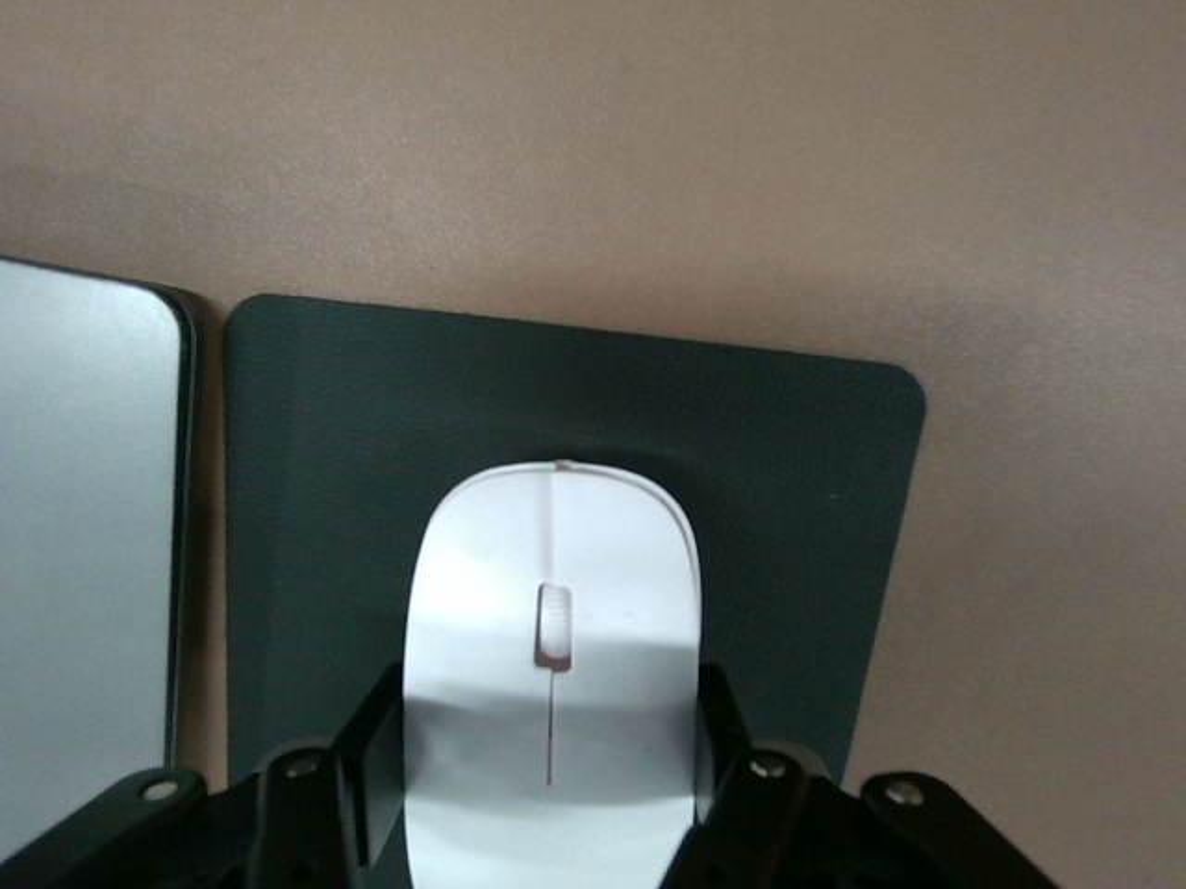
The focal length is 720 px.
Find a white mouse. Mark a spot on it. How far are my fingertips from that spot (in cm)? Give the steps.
Where the fingertips would meet: pixel (553, 723), depth ≈ 16.4 cm
White mouse: pixel (553, 643), depth ≈ 13.1 cm
Forward = object depth - fingertip depth = 13.1 - 16.4 = -3.3 cm
Right of the fingertips ≈ 0.2 cm
Down from the fingertips ≈ -2.7 cm
Distance = √(forward² + right² + down²) = √((-3.3)² + 0.2² + (-2.7)²) = 4.3 cm
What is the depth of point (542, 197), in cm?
15.5
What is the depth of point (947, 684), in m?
0.185
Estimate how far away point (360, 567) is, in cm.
17.3
